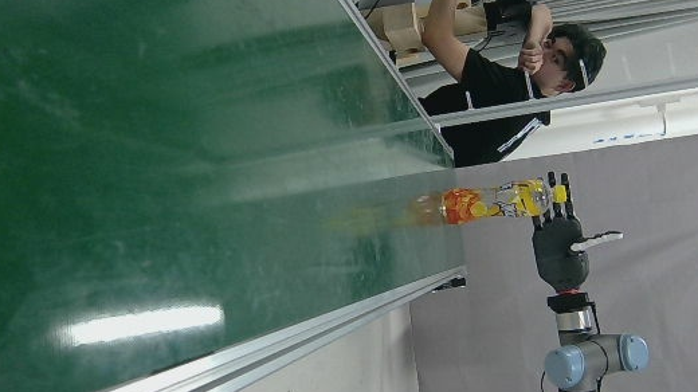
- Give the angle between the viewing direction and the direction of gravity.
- 76 deg.
